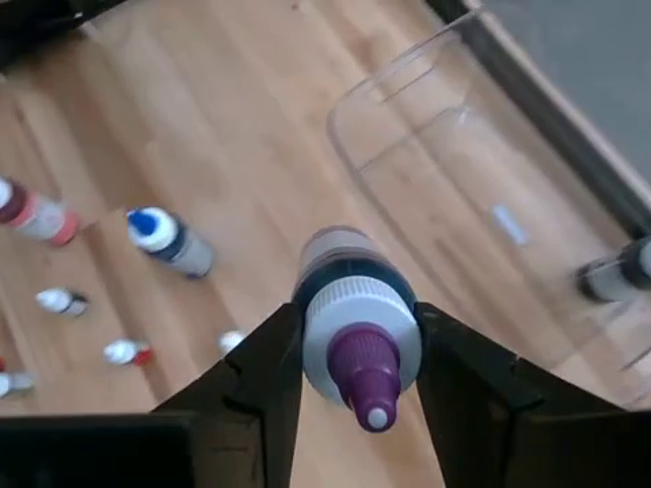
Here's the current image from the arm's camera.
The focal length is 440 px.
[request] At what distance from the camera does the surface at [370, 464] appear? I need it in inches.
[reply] 13.2 in
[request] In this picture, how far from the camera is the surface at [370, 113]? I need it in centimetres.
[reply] 42.1 cm
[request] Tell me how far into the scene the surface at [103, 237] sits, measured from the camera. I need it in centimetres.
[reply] 40.3 cm
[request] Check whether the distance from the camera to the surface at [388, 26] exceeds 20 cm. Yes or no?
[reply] Yes
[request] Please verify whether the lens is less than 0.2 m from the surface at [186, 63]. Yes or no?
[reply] No
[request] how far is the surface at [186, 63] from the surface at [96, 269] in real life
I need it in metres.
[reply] 0.226 m
